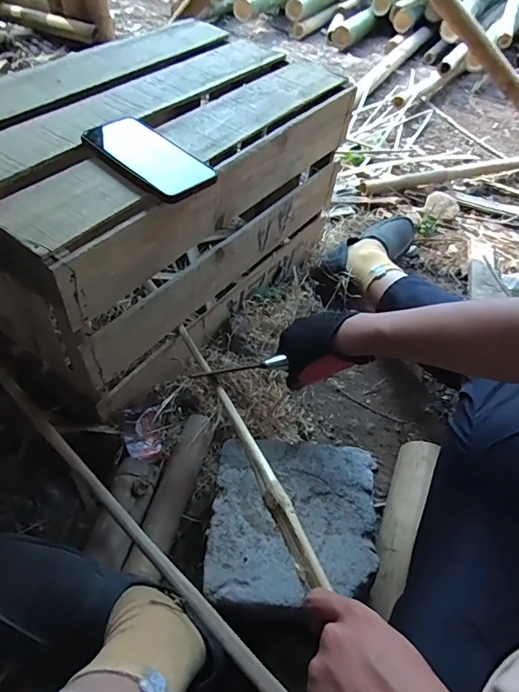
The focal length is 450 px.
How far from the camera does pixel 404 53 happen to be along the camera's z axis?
171.1 cm

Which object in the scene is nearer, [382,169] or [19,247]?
[19,247]

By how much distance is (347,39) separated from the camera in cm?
192.7

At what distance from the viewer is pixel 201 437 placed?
0.649 metres

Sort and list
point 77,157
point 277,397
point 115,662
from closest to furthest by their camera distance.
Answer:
1. point 115,662
2. point 77,157
3. point 277,397

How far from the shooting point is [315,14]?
6.406 ft

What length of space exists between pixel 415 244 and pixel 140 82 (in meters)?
0.710

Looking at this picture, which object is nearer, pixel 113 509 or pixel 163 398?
pixel 113 509

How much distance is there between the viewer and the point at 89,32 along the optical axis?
4.986 ft

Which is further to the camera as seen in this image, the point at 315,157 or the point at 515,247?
the point at 515,247

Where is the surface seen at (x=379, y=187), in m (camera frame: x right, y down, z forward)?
(0.302, -0.398, 1.129)

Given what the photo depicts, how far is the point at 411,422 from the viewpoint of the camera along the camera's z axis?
74.1cm

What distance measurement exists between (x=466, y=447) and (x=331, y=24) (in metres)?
2.191

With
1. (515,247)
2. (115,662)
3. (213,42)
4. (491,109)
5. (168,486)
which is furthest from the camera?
(491,109)

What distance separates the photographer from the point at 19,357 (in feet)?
2.297

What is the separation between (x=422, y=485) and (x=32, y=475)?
1.769 ft

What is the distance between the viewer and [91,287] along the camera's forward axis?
0.474 metres

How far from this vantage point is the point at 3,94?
0.597 meters

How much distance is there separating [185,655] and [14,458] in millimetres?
387

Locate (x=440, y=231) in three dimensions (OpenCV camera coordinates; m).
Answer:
(0.442, -0.281, 1.094)

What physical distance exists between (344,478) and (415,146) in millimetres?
1183

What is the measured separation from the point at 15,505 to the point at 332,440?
1.533 feet

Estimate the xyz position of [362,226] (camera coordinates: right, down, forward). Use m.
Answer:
(0.247, -0.285, 1.069)
